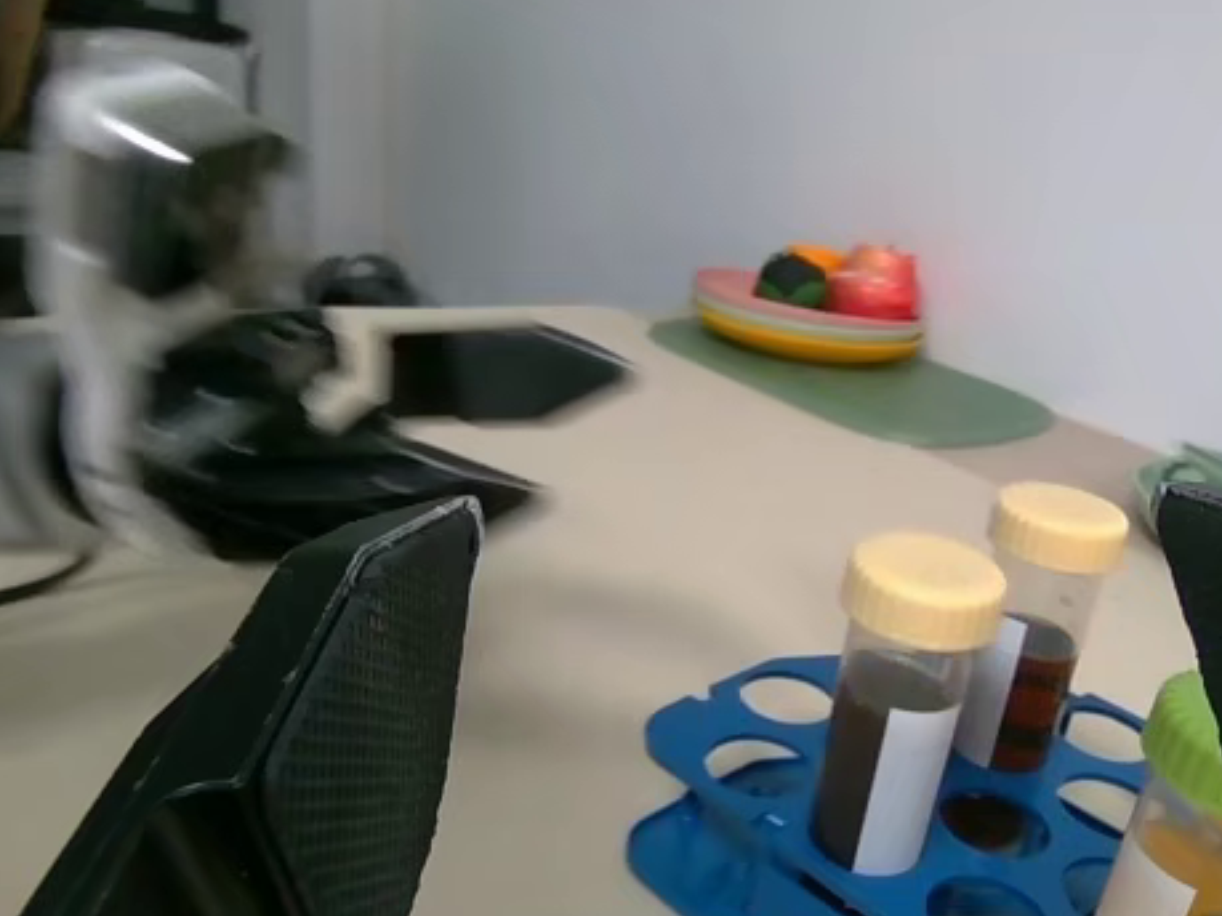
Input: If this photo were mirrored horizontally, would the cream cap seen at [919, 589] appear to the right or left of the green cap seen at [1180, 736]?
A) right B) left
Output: A)
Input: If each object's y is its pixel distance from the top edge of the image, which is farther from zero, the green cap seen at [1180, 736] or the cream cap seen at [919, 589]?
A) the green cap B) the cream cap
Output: A)
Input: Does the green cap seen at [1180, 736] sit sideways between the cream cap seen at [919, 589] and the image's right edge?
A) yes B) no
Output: A)
